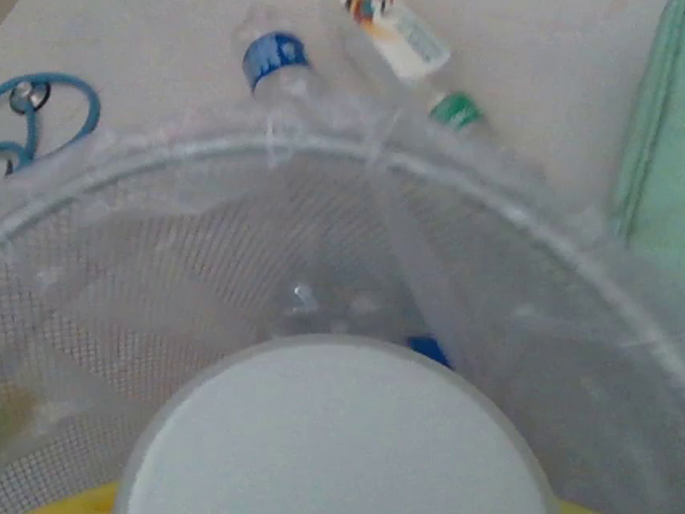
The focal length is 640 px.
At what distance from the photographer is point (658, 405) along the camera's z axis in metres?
0.15

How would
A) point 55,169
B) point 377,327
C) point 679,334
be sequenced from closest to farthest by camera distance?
point 679,334 → point 55,169 → point 377,327

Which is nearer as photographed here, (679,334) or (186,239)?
(679,334)

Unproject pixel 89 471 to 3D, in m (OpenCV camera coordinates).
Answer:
(-0.102, 0.086, 0.245)

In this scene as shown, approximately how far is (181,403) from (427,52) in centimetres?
44.7

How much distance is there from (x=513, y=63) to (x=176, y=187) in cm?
40.5

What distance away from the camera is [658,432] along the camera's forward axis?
0.15 meters

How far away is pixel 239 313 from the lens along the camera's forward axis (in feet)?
0.81

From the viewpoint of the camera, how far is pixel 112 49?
65.9 cm

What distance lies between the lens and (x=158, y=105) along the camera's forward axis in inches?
23.82

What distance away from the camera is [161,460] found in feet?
0.20

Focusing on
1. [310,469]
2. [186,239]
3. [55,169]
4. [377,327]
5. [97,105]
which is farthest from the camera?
[97,105]

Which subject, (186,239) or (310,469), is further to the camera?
(186,239)

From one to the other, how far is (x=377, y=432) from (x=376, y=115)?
0.411 feet

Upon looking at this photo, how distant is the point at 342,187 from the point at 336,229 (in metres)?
0.02

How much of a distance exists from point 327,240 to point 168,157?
0.06m

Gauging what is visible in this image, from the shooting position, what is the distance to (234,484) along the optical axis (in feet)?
0.19

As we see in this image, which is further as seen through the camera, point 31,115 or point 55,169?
point 31,115

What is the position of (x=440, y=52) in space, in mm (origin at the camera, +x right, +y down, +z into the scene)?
(71, -149, 471)

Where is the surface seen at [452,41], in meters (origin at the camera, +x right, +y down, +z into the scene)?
(0.092, -0.183, 0.552)

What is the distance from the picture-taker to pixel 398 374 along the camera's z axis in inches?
2.64

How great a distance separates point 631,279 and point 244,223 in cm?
11.6

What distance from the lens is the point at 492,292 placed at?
195mm
